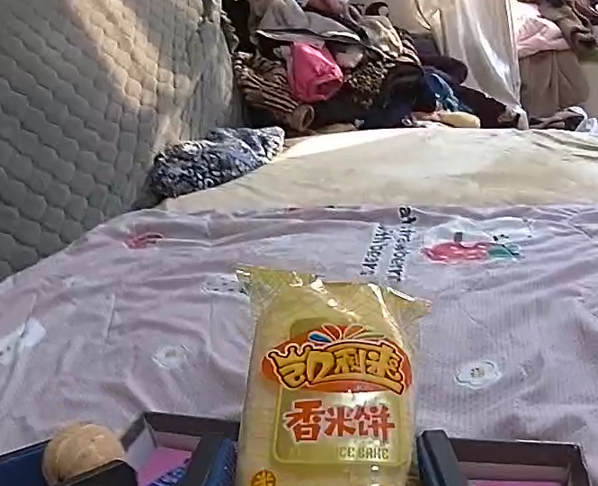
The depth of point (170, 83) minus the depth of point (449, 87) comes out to -0.54 m.
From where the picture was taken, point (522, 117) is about 2.00 m away.
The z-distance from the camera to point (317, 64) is 1.64 m.
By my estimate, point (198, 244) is 0.76 m from the camera.
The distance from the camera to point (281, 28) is 1.85 m.
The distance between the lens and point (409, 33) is 2.31 m.
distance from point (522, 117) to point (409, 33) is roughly 0.65 m
